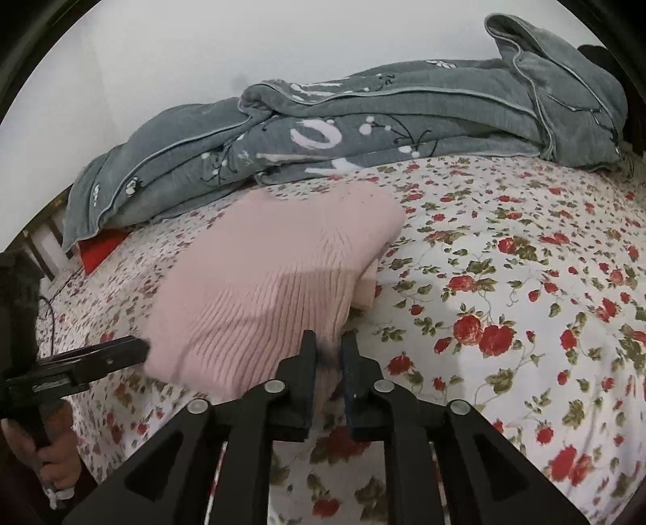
> Is point <391, 102> less than 20 centimeters out from the lens? Return a boolean.
False
> Which one is deeper in the image, the bed at <525, 283> or point <423, 198>?
Point <423, 198>.
> Of the two, point <328, 333> and point <293, 167>, which is closest to the camera?
Point <328, 333>.
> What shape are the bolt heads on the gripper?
Round
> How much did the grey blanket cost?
The photo can't show what the blanket cost.
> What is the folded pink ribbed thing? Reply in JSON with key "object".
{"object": "knitted garment"}
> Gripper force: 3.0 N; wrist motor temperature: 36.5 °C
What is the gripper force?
3.0 N
> Looking at this photo, is point <300, 463> or point <193, 391> farther from where the picture was taken?
Point <193, 391>.
